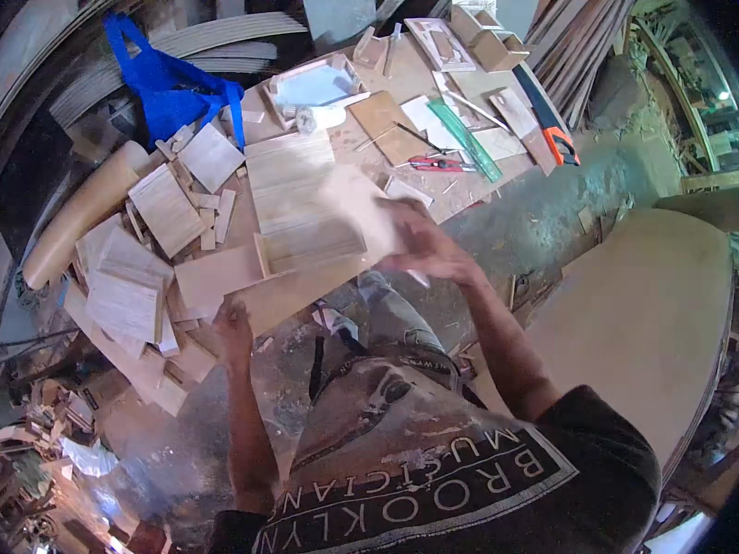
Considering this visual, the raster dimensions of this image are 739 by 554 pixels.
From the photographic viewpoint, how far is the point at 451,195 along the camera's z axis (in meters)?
0.646

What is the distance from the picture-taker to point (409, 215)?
1.366ft

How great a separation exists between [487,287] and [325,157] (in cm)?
41.9

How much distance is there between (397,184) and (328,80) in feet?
1.014

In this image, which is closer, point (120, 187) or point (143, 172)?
point (120, 187)

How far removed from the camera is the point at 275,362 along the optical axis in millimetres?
1333

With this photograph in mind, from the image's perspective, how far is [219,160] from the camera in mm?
517

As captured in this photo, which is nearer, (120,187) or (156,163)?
(120,187)

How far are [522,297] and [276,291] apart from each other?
5.115ft

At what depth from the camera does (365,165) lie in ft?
1.969

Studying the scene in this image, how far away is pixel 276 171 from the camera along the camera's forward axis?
0.549m

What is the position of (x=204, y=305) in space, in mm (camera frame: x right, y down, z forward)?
(-347, 61, 527)

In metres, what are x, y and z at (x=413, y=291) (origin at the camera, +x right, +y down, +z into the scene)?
(0.218, 0.073, 1.398)

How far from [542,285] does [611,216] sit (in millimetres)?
1243

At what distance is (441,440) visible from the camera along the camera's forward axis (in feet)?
0.695

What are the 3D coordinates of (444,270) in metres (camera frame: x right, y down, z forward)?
(0.104, -0.009, 0.383)

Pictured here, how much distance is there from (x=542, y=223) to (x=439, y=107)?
142.5cm

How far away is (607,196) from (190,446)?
3.762m

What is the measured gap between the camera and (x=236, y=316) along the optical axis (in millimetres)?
488

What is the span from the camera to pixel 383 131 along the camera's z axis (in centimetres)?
58.7
